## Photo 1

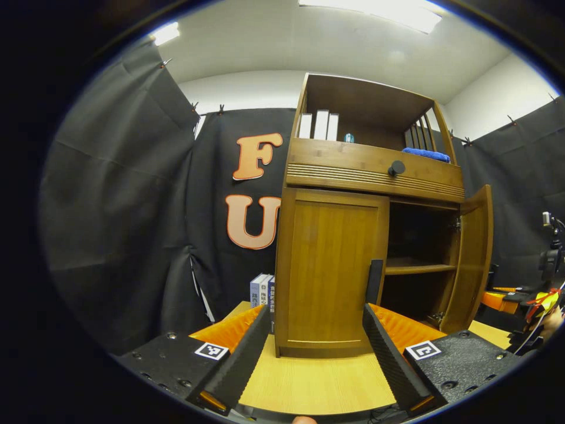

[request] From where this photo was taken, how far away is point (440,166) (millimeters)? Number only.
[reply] 415
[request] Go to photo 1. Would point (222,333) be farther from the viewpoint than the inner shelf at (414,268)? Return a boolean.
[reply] False
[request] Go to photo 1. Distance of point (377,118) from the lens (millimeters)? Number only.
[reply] 799
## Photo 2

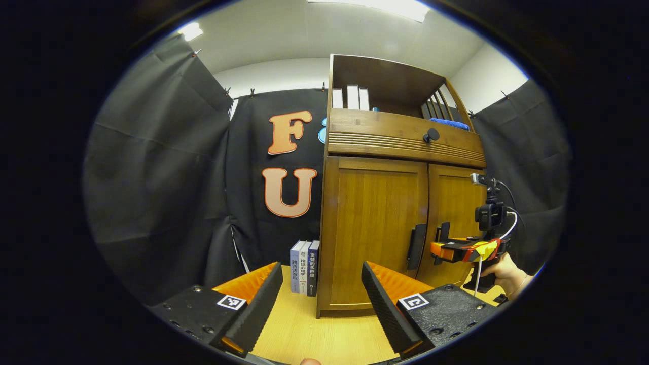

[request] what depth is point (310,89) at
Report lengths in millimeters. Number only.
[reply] 1008
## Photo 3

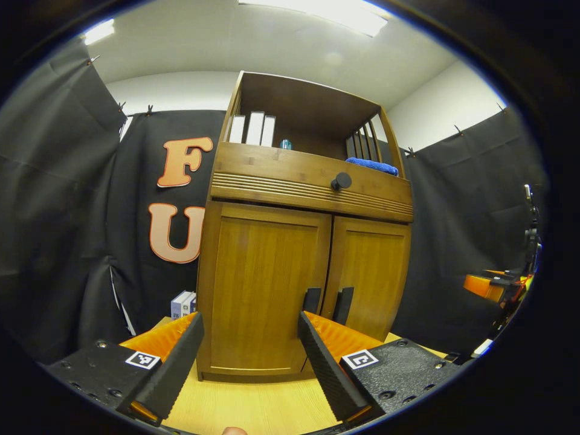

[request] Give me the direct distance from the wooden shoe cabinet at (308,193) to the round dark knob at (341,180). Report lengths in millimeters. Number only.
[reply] 83
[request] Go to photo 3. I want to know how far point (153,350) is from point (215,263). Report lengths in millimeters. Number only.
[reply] 312
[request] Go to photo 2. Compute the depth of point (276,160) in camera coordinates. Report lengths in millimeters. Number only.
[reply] 960
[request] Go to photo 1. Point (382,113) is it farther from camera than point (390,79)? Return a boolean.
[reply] False
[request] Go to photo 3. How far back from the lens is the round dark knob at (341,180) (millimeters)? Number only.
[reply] 420
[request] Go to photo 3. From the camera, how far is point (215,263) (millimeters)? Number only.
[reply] 363
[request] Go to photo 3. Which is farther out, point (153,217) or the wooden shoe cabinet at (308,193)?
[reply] point (153,217)
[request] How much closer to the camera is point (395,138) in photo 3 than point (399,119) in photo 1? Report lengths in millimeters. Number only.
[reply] 161
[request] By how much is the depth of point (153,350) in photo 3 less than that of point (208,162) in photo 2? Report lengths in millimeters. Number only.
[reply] 667
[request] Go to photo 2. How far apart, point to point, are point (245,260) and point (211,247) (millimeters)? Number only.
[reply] 301
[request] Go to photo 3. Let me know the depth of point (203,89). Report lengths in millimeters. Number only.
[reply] 1005
